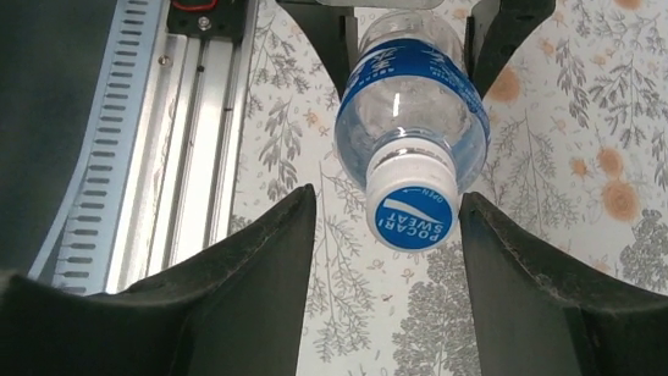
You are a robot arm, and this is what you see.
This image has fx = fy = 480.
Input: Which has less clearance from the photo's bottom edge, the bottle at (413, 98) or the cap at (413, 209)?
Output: the cap
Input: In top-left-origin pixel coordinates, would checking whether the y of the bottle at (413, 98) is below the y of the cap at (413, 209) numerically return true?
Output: yes
